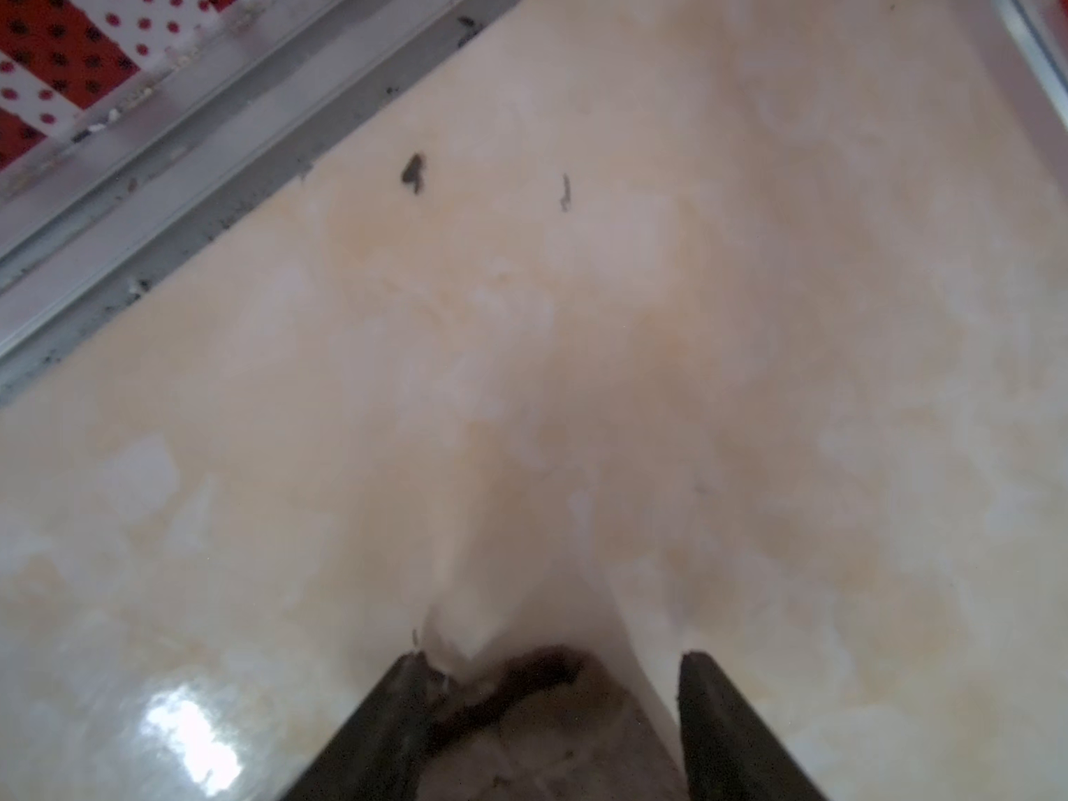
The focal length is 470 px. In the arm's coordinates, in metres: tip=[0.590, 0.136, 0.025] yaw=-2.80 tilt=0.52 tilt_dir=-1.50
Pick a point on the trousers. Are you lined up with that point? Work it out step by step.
Trousers: pixel (512, 689)
Spot straight below the gripper: (546, 663)
Error right in the image ≈ -0.007 m
Error up in the image ≈ -0.005 m
Image right, in the arm's axes = (cos(yaw), sin(yaw)) = (cos(-2.80), sin(-2.80)) = (-0.942, -0.335)
Image up, in the arm's axes = (-sin(yaw), cos(yaw)) = (0.335, -0.942)
Move = error right · image right + error up · image up = -0.007 · (-0.942, -0.335) + (-0.005) · (0.335, -0.942) = (0.005, 0.007) m
New position = tip + move = (0.590, 0.136) + (0.005, 0.007) = (0.595, 0.143) m
Length of the move = √(0.005² + 0.007²) = 0.009 m
Lined up (within 0.02 m)? 0.009 < 0.02, so yes
